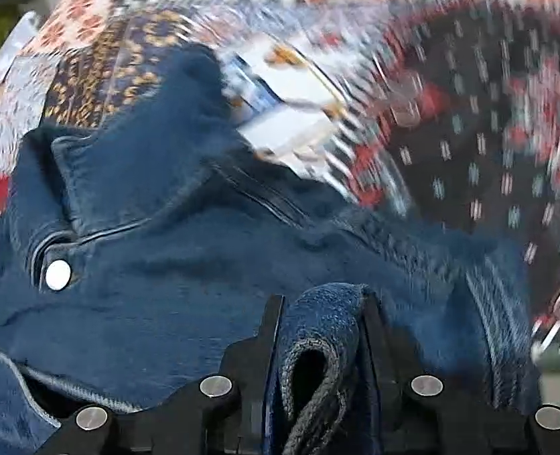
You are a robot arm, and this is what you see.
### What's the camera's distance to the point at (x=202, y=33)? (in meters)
About 0.366 meters

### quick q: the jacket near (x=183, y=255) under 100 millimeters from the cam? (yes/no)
No

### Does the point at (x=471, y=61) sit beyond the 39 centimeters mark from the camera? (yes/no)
No

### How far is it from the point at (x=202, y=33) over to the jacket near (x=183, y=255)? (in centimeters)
About 26.7 centimeters

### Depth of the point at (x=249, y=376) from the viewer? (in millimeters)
About 87 millimeters

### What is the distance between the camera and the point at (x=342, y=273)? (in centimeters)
About 17.6 centimeters

